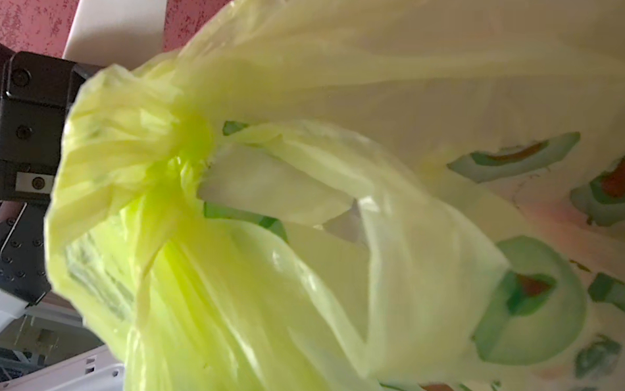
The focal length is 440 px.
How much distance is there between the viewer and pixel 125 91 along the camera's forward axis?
0.099 m

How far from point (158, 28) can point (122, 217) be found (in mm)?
148

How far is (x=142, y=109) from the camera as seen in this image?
0.325ft

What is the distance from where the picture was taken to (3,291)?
27.2 centimetres

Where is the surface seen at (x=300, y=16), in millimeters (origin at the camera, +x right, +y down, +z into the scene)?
(-4, -46, 122)

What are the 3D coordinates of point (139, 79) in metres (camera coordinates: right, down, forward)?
(-0.042, -0.026, 0.101)

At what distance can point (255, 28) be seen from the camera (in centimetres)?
11.8

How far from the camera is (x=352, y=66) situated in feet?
0.406

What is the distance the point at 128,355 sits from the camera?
100 mm

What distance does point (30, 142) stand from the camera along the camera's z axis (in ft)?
0.633

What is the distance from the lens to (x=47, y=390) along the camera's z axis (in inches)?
14.14

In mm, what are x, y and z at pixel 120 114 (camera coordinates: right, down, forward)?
(-45, -18, 98)

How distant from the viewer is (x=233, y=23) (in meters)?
0.121
